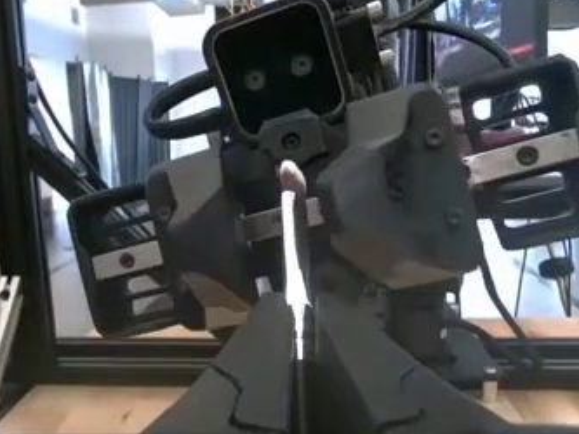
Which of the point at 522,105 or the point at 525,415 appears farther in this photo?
the point at 525,415

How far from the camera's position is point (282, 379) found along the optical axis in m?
0.071

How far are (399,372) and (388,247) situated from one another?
90 millimetres

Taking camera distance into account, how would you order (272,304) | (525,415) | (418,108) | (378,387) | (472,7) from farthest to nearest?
(472,7) → (525,415) → (418,108) → (272,304) → (378,387)

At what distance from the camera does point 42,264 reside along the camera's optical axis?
0.502 meters

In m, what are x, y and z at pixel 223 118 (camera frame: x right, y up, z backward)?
(-0.026, 0.038, -0.217)

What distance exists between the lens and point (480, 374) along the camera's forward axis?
0.485 meters

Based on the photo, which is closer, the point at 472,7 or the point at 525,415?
the point at 525,415

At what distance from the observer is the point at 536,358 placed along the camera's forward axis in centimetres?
52.1

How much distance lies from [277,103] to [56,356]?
0.416 meters

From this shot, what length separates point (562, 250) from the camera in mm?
1150

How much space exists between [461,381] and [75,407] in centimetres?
33.1

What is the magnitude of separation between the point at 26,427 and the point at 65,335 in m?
0.148

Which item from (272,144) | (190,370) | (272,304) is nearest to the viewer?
(272,304)

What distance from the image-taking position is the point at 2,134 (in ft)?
1.558

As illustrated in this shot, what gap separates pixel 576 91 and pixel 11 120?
1.463 feet

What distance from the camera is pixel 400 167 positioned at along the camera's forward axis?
7.02 inches

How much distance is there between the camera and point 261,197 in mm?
204

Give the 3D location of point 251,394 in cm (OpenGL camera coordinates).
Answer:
(-0.5, -2.1, -6.6)

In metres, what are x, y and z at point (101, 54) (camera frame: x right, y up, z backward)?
(-1.611, 1.390, -4.711)

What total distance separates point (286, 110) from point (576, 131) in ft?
0.323

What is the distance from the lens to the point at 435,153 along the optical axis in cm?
18.0

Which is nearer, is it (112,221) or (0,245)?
(112,221)
